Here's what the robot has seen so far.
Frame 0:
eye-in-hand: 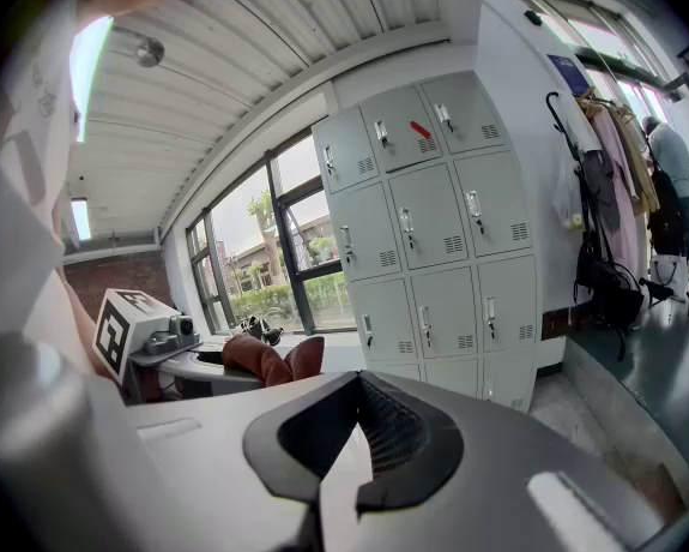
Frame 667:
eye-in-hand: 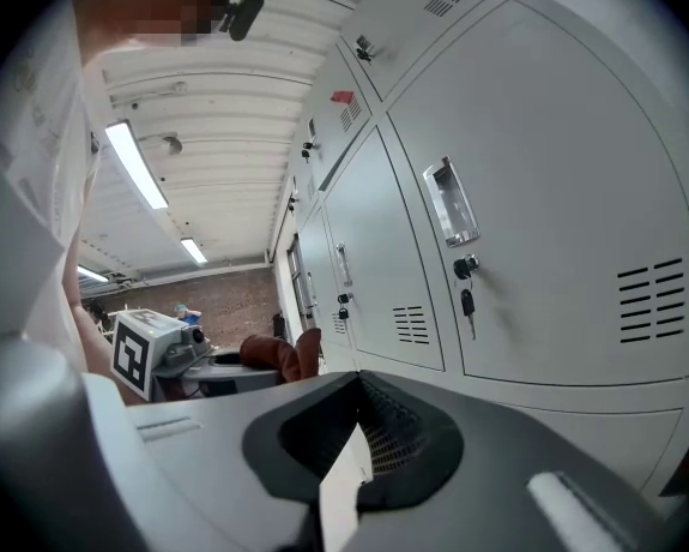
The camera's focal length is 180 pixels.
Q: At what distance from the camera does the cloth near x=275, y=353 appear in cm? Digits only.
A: 15.6
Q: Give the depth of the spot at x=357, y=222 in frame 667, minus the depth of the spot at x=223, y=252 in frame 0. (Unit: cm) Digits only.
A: -242.8
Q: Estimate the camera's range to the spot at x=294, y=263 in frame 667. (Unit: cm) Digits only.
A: 441.2
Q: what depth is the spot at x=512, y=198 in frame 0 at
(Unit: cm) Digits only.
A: 53.1
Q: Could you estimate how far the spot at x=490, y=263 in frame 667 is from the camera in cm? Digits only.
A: 15.5
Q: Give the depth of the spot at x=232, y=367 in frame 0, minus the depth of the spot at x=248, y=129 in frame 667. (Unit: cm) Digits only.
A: -131.8
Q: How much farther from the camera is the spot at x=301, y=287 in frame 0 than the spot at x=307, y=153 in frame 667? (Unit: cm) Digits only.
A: 158.3
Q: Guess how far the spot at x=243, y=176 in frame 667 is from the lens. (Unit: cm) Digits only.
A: 214.2
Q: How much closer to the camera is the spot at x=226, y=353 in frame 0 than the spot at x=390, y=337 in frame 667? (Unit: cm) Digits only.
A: 17.8
